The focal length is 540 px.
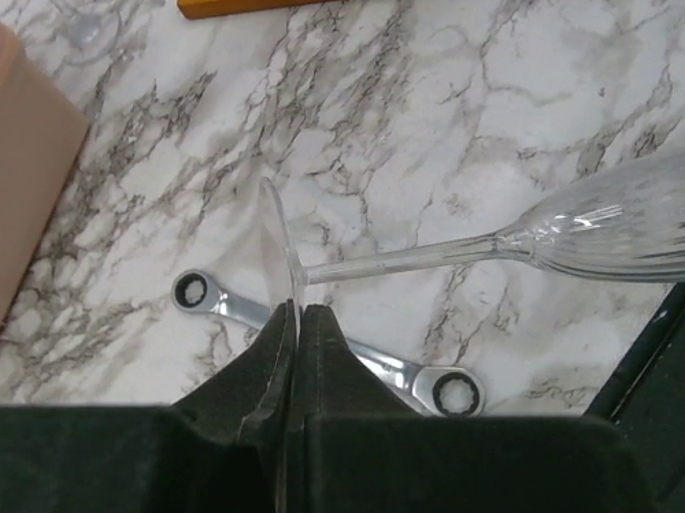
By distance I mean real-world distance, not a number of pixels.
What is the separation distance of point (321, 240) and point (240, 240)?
6.3 centimetres

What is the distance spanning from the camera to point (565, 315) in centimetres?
34.3

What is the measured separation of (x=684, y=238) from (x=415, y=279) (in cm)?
21.0

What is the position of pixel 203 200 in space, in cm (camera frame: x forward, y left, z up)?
(42.0, 11.0, 4.4)

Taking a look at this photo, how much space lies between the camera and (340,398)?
82mm

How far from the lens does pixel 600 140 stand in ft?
1.209

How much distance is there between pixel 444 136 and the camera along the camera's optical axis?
0.393 metres

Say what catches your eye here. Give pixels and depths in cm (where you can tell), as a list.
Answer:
- tabletop [463, 108]: 39.5 cm
- wine glass [634, 211]

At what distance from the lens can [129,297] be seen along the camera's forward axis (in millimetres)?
410

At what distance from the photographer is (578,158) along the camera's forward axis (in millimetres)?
368

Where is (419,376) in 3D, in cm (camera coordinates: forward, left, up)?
(34.2, -4.9, -7.6)

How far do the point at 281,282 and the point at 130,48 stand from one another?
27.2cm

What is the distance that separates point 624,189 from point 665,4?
30.6cm

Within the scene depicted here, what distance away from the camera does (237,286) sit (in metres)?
0.394

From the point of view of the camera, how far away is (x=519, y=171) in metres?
0.374

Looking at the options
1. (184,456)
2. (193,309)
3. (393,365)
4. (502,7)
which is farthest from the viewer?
(502,7)

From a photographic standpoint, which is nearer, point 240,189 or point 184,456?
point 184,456
